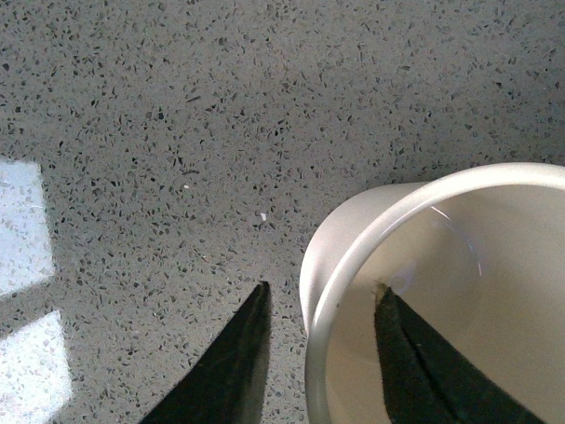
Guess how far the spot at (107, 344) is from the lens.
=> 6.2 in.
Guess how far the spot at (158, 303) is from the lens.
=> 6.2 in.
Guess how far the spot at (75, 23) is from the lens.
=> 6.1 in.
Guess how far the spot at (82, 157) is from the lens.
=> 6.1 in.
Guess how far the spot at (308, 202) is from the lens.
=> 6.2 in.
